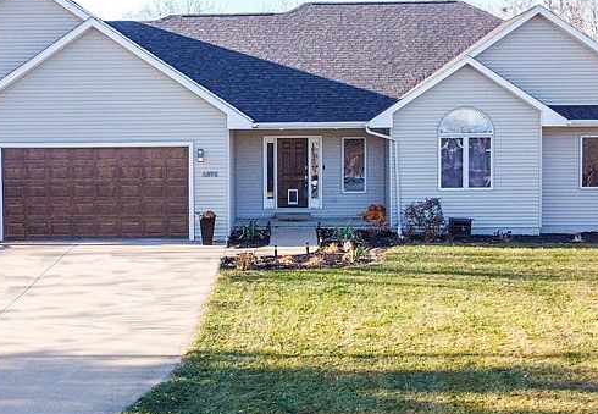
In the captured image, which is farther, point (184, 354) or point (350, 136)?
point (350, 136)

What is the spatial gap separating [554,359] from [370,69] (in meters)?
14.9

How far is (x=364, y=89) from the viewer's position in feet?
71.6

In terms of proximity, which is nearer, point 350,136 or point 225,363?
point 225,363

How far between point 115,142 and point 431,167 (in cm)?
725

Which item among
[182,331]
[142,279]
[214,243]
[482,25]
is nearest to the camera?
[182,331]

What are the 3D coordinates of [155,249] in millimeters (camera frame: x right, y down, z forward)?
(-2980, 887, 17568)

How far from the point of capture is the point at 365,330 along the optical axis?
33.6 ft

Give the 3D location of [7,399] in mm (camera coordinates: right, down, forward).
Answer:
(-2653, 1757, 7670)

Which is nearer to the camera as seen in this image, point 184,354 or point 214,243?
point 184,354

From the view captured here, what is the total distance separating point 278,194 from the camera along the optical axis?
21949mm

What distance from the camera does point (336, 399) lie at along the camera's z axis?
7.46 m

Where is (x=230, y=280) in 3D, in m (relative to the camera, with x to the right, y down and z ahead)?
(-1.12, 1.19, 13.78)

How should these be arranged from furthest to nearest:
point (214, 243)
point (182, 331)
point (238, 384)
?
point (214, 243)
point (182, 331)
point (238, 384)

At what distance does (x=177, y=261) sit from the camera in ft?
52.5

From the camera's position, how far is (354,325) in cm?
1050

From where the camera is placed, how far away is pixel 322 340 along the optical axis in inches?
384

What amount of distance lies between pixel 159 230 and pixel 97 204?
5.01 ft

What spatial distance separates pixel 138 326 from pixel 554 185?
12.8 m

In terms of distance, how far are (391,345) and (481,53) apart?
12.7 metres

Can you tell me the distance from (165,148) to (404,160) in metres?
5.51

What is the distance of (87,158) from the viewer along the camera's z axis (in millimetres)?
19097

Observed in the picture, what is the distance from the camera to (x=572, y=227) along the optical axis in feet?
67.3
